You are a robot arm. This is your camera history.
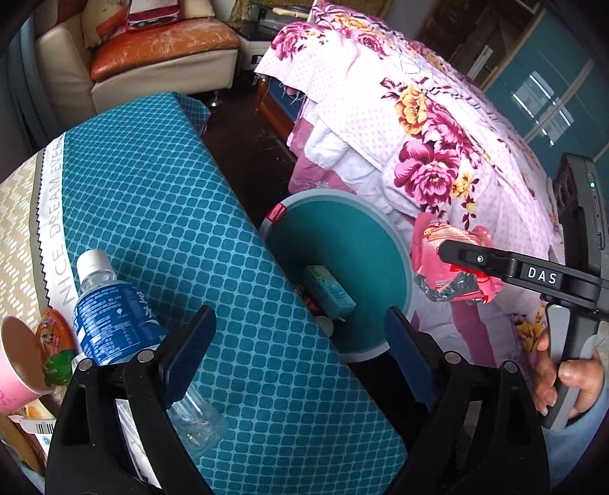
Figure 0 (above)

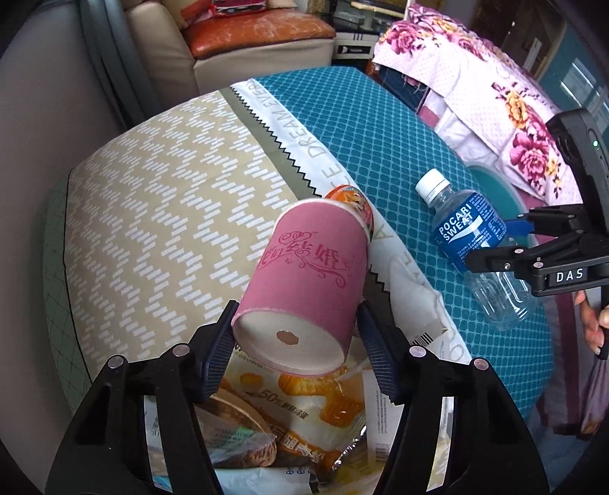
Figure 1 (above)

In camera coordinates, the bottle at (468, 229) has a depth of 6.2 inches.
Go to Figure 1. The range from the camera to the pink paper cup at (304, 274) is 4.1 inches.
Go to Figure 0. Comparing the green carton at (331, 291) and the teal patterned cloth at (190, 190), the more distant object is the green carton.
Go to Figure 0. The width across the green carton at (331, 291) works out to 2.2 inches.
